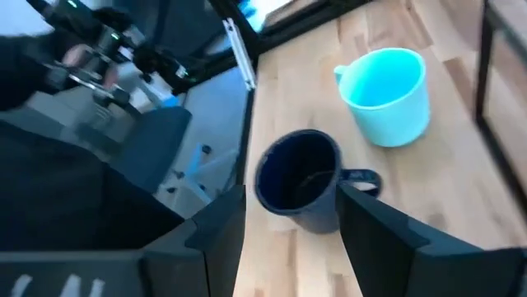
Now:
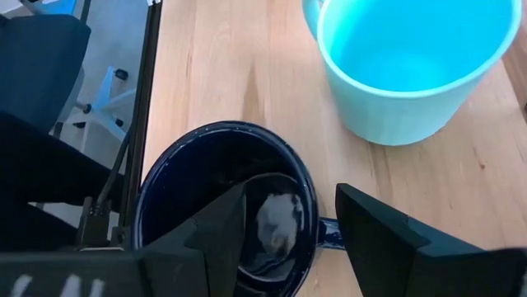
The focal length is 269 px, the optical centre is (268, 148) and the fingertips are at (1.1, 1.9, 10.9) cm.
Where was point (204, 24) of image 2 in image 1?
[282, 97]
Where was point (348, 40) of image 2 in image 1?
[361, 92]
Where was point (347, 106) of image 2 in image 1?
[365, 124]
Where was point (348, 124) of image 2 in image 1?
[369, 138]
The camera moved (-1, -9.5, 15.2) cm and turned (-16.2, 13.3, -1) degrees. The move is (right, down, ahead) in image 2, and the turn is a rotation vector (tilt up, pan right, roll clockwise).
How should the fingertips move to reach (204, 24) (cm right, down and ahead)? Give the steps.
Match in image 1: (282, 97)
Lens distortion: small
With the camera's turn undone = (282, 97) rotated by (16.2, -13.3, 1) degrees = (218, 9)
Disparity in y = 9 - 24 = -15 px
Pixels from centre = 9 - 148 = -139 px
Depth = (focal length * move down - pixels from centre * move ahead) / disparity = (269 * (-9.5) - (-139) * 15.2) / (-15) = (-2555.5 - (-2112.8)) / (-15) = -442.7 / (-15) = 29.5 cm
Right of the camera ≈ -7.1 cm
Down from the camera ≈ -13.8 cm
From the fingertips = (right, down, depth) - fingertips = (-7.1, -13.8, 29.5) - (1.1, 1.9, 10.9) = (-8.2, -15.7, 18.6) cm
Would closing now pinch that exact spot? no
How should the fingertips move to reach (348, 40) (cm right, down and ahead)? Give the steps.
Match in image 1: (361, 92)
Lens distortion: small
With the camera's turn undone = (361, 92) rotated by (16.2, -13.3, 1) degrees = (302, 12)
Disparity in x = 302 - 348 = -46 px
Pixels from centre = 302 - 268 = 34 px
Depth = (focal length * move right - pixels from centre * move ahead) / disparity = (269 * (-1) - 34 * 15.2) / (-46) = (-269 - 516.8) / (-46) = -785.8 / (-46) = 17.1 cm
Right of the camera ≈ 5.2 cm
Down from the camera ≈ -7.0 cm
From the fingertips = (right, down, depth) - fingertips = (5.2, -7.0, 17.1) - (1.1, 1.9, 10.9) = (4.1, -8.9, 6.2) cm
Would closing now pinch that exact spot? no
